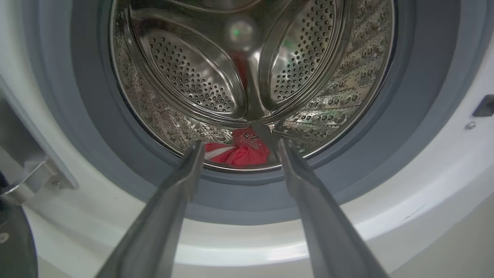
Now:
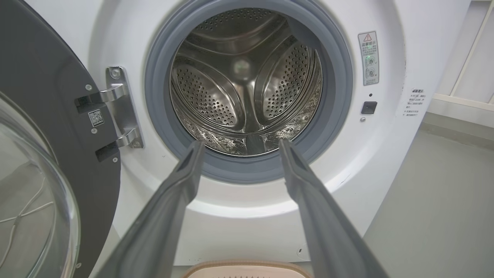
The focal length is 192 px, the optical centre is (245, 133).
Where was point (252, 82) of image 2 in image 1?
[256, 53]
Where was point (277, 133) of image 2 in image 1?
[288, 121]
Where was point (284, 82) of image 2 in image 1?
[299, 53]
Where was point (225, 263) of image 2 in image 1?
out of view
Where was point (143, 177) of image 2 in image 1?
[88, 230]
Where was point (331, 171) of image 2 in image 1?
[392, 201]
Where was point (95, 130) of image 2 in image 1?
out of view
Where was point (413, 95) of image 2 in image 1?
out of view
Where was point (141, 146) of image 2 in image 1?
[69, 186]
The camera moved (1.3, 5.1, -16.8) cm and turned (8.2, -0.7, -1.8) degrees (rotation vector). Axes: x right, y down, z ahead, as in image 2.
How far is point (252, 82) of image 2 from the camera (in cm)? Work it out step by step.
Match in image 1: (256, 53)
Lens distortion: small
Corrected for the turn = (256, 53) rotated by (-8.2, 0.7, 1.8) degrees = (260, 84)
Parallax in x = 260 - 252 = 8 px, too small to triangulate
Depth by eye ≈ 68.0 cm
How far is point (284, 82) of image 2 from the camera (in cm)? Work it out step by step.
Match in image 1: (299, 53)
Lens distortion: small
Corrected for the turn = (299, 53) rotated by (-8.2, 0.7, 1.8) degrees = (301, 85)
Parallax in x = 301 - 284 = 17 px
Pixels from centre = 301 - 245 = 56 px
Depth = (focal length * move right - pixels from centre * move ahead) / parallax = (192 * 1.3 - 56 * (-16.8)) / 17 = (249.6 - (-940.8)) / 17 = 1190.4 / 17 = 70.0 cm
